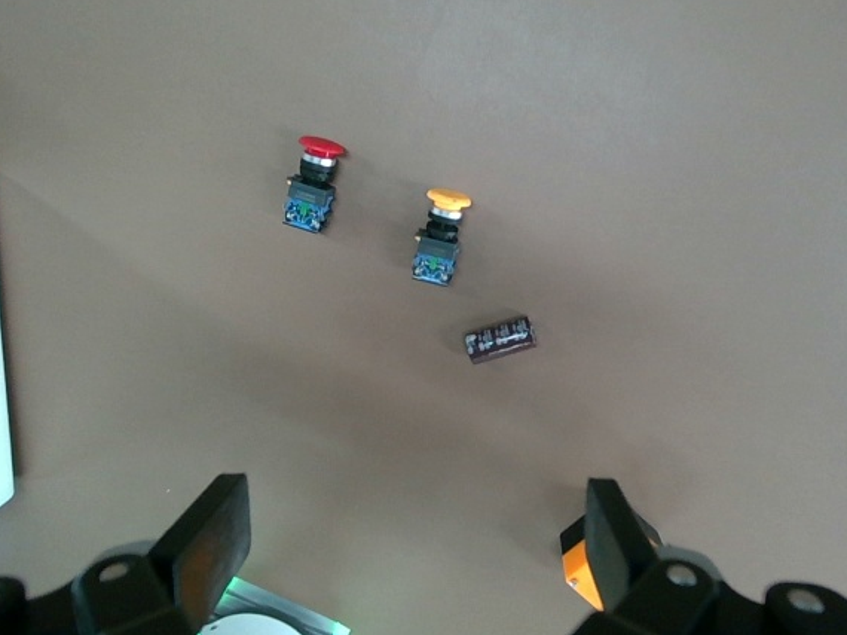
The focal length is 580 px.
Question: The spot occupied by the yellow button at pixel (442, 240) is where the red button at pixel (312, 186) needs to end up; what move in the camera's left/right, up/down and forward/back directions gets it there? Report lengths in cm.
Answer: 11.0 right; 4.5 down; 0.8 forward

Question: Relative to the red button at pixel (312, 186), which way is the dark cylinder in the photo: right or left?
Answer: right

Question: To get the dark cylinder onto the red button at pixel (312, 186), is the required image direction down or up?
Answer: up

